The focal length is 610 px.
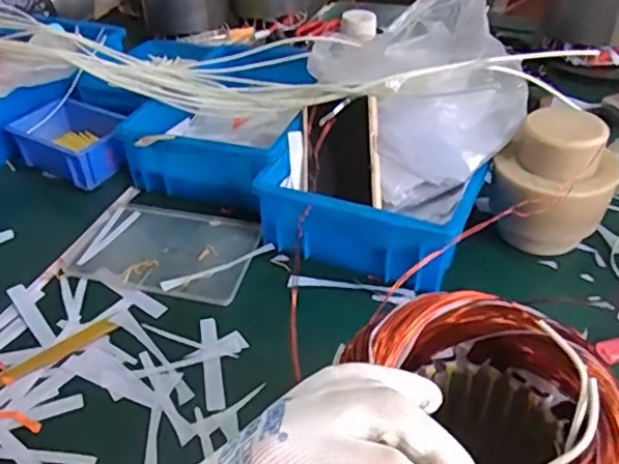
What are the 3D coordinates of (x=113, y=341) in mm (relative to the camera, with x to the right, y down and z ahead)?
(-177, 99, 541)

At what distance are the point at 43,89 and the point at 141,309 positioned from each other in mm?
377

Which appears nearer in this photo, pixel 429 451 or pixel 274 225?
pixel 429 451

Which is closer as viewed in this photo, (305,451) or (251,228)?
(305,451)

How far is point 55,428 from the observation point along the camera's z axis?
1.562 ft

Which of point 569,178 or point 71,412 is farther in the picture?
point 569,178

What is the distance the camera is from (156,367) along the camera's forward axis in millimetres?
521

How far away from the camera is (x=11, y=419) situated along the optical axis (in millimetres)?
479

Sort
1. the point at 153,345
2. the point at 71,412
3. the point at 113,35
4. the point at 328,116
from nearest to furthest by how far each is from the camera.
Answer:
1. the point at 71,412
2. the point at 153,345
3. the point at 328,116
4. the point at 113,35

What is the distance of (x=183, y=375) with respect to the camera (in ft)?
1.682

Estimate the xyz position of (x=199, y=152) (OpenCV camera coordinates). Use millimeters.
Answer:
(-120, -87, 663)

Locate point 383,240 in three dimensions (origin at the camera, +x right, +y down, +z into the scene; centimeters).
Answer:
(6.9, 0.8, 58.1)

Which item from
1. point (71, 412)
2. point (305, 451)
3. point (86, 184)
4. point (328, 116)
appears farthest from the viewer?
point (86, 184)

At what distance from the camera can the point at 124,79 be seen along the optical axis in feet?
2.598

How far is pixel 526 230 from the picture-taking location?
0.626 meters

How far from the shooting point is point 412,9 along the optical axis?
2.079 feet

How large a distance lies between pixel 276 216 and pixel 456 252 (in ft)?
0.600

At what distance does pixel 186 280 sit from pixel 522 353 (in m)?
0.356

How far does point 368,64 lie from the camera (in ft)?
2.122

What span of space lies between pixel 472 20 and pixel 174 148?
352 mm

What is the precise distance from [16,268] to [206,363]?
23.6cm

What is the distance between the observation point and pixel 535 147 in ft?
1.958

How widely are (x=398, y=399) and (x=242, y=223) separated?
450 mm
